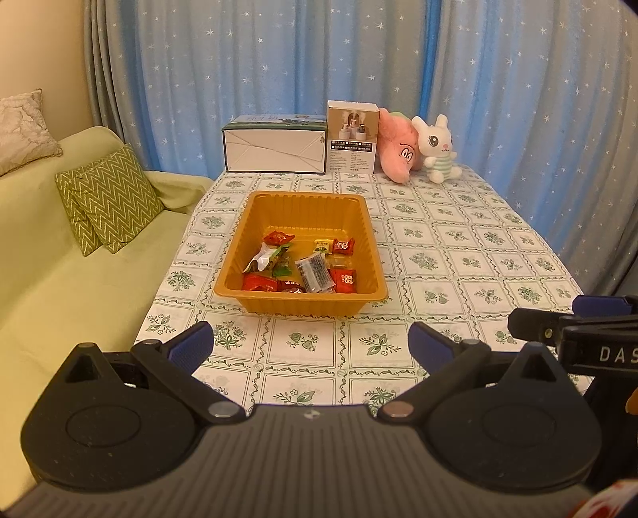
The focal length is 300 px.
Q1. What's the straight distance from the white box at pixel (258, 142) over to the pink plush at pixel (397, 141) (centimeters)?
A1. ~37.7 centimeters

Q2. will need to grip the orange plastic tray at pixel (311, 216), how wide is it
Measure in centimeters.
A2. It's about 21.5 centimeters across.

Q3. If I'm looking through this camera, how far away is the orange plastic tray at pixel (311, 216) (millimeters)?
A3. Around 569 millimeters.

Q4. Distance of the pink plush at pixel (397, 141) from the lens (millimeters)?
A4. That's 757 millimeters.

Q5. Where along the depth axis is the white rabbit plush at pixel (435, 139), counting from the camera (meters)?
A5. About 0.711 meters.

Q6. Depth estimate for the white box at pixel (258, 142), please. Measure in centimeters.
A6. About 73.6 centimeters from the camera.

